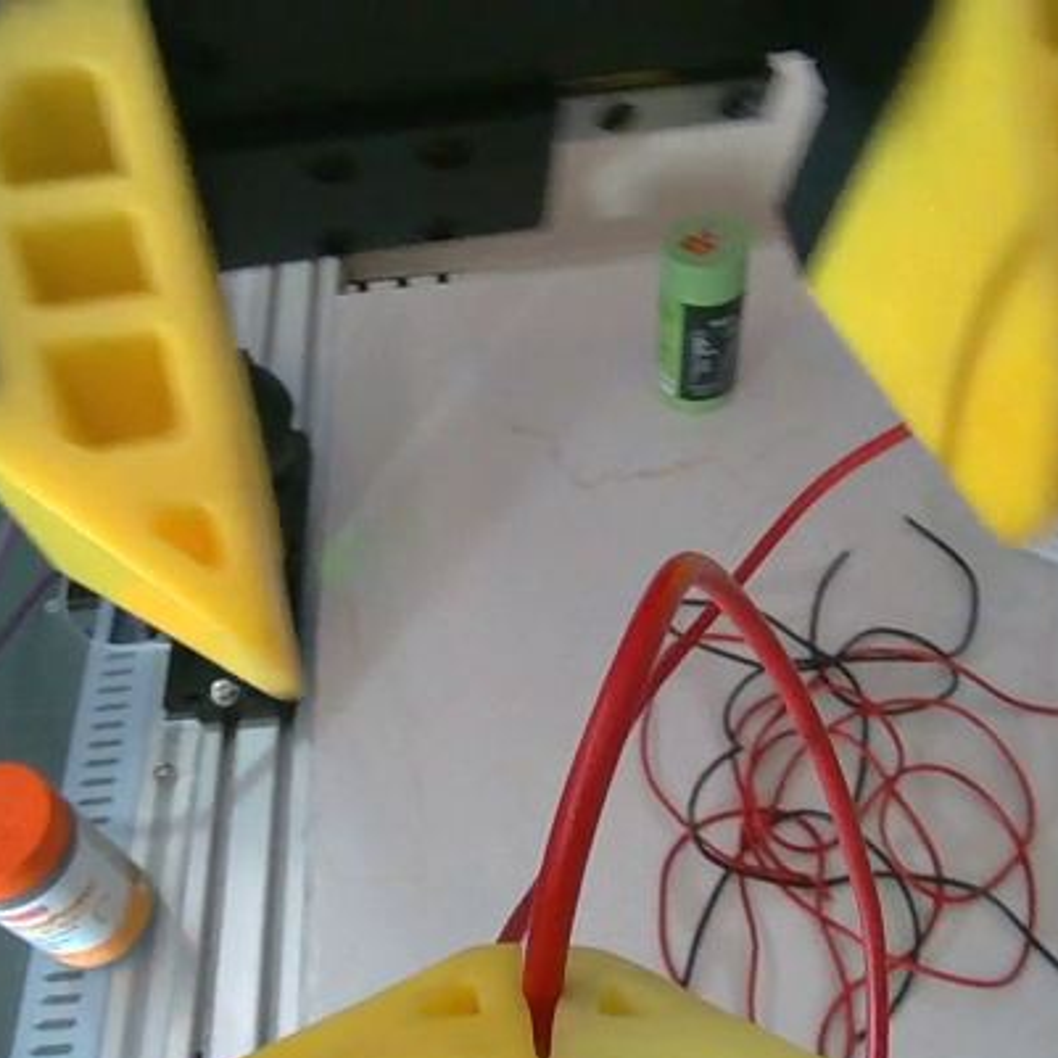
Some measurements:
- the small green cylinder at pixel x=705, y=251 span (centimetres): 11.1
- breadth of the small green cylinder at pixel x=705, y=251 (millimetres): 44
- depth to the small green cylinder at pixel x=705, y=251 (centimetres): 55.8
